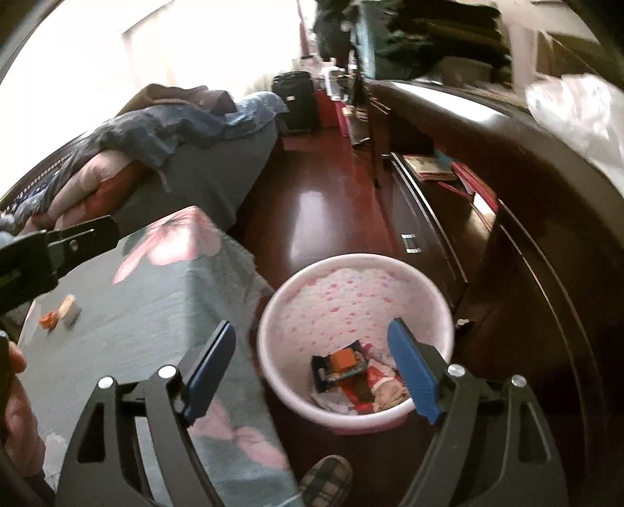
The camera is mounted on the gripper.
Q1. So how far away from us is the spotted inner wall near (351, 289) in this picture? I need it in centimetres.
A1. 36.5 cm

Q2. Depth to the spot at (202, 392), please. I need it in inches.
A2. 2.7 in

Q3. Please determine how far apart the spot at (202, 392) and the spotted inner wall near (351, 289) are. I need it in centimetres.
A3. 31.3 cm

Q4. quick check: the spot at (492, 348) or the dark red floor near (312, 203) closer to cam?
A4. The spot at (492, 348)

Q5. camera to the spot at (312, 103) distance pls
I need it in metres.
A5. 2.187 m

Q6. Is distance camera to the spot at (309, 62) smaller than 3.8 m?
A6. Yes

